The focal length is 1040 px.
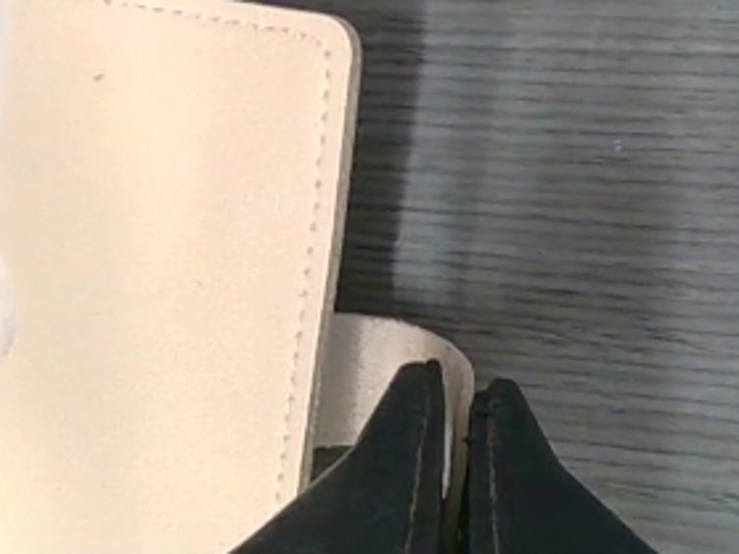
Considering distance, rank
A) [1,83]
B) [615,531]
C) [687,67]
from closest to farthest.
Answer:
[615,531] < [687,67] < [1,83]

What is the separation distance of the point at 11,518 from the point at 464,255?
0.276ft

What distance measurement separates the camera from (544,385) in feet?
0.52

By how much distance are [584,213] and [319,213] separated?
3.9 cm

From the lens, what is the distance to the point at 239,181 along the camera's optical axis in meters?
0.15

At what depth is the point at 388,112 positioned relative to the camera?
0.16 meters

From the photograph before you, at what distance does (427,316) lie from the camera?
0.536ft

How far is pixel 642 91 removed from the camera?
146mm

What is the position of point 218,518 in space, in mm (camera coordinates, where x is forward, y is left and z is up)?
(154, 22, -35)

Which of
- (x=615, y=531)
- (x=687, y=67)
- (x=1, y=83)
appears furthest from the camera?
(x=1, y=83)

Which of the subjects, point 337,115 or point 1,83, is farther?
point 1,83

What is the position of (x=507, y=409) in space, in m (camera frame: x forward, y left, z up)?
(0.127, -0.017, -0.016)

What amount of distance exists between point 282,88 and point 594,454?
7.3 centimetres

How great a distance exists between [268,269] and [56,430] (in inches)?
1.81

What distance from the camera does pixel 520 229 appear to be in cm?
15.6

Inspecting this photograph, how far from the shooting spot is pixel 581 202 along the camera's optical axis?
0.498 feet

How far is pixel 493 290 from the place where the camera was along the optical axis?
0.16m

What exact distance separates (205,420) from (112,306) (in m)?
0.02

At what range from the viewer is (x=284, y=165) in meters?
0.15

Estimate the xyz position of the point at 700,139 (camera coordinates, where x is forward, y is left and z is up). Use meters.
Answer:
(0.144, -0.047, 0.020)

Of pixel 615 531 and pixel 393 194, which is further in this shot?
pixel 393 194
